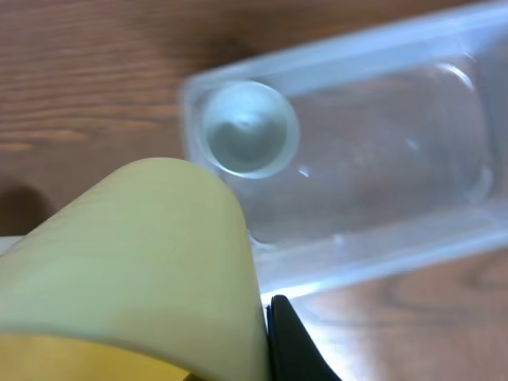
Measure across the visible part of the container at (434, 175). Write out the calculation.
Real size ~ 26.2 cm
Edge pixels: (367, 31), (423, 264)
Size in the image = sqrt((423 - 367)**2 + (264 - 31)**2) = 240 px
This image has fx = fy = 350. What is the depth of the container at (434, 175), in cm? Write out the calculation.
Distance from the camera = focal length * real size / size in the image = 350 * 26.2 / 240 = 38.2 cm
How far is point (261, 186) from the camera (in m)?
0.37
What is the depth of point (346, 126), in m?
0.37
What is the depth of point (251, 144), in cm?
35.3
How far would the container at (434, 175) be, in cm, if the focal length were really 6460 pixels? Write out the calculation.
Distance from the camera = focal length * real size / size in the image = 6460 * 26.2 / 240 = 705.2 cm
